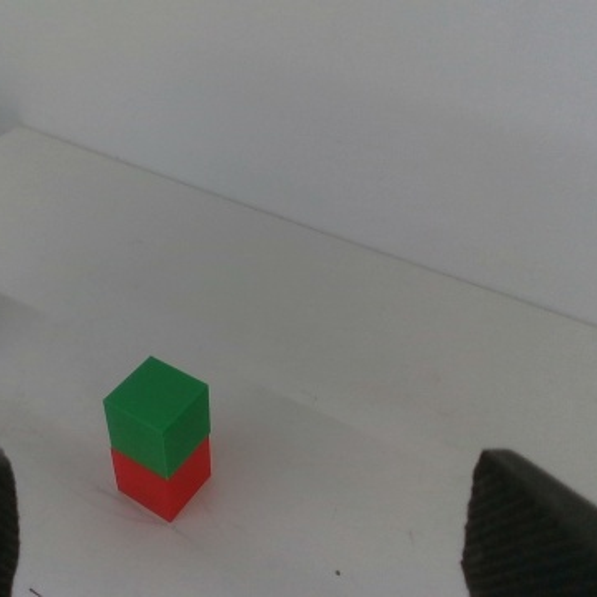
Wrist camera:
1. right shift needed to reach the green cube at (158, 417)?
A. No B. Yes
A
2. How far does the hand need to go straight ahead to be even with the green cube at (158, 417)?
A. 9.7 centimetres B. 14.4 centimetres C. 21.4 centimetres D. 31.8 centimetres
D
